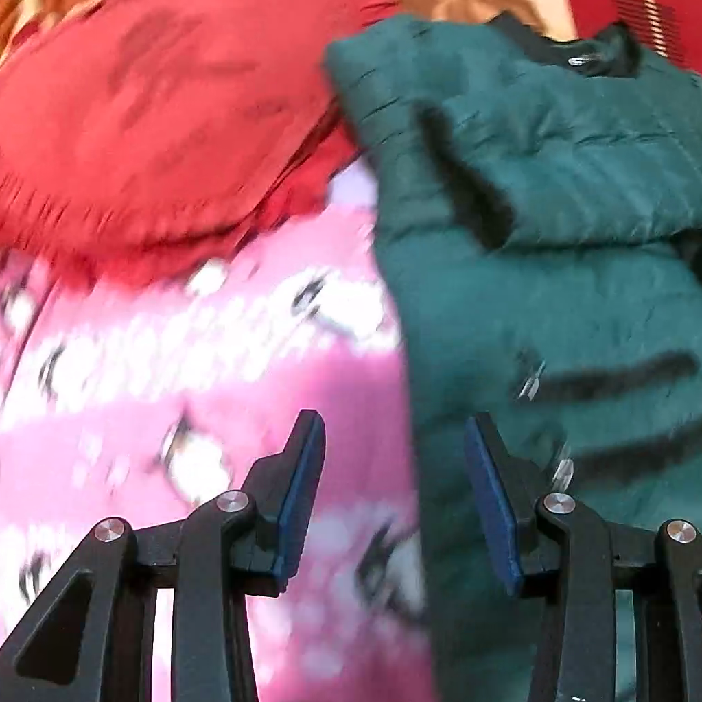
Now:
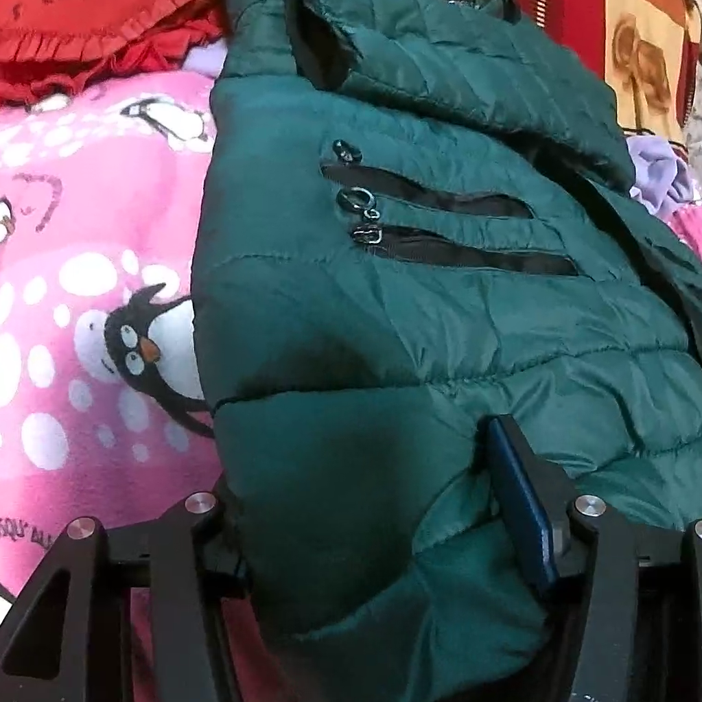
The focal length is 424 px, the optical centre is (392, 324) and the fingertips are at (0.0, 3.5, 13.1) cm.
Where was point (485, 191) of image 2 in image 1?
[655, 355]
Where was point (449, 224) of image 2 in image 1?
[622, 421]
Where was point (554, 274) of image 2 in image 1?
out of view
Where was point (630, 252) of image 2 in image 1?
out of view
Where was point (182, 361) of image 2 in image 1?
[413, 580]
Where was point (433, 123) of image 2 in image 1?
[595, 258]
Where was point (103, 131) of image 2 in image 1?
[283, 348]
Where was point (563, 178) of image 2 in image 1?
out of view
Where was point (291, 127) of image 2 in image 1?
[473, 330]
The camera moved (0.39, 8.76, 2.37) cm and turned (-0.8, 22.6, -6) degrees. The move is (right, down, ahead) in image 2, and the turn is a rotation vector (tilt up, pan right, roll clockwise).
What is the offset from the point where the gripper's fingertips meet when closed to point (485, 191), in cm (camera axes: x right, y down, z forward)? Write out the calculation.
In image 1: (655, 355)
Lens distortion: too large to triangulate
Depth: about 19.5 cm
Right of the camera: about 4.5 cm
Down from the camera: about -6.5 cm
Offset = (right, down, depth) - fingertips = (4.5, -6.5, 19.5) - (0.0, 3.5, 13.1) = (4.5, -10.0, 6.4) cm
Would the fingertips close on that exact spot? no
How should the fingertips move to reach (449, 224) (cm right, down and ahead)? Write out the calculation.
In image 1: (622, 421)
Lens distortion: too large to triangulate
Depth: about 16.1 cm
Right of the camera = (x - centre x) * depth / focal length = (449 - 392) * 16.1 / 424 = 2.2 cm
Down from the camera = (y - centre y) * depth / focal length = (224 - 324) * 16.1 / 424 = -3.8 cm
Offset = (right, down, depth) - fingertips = (2.2, -3.8, 16.1) - (0.0, 3.5, 13.1) = (2.2, -7.3, 3.0) cm
Would the fingertips close on that exact spot? no
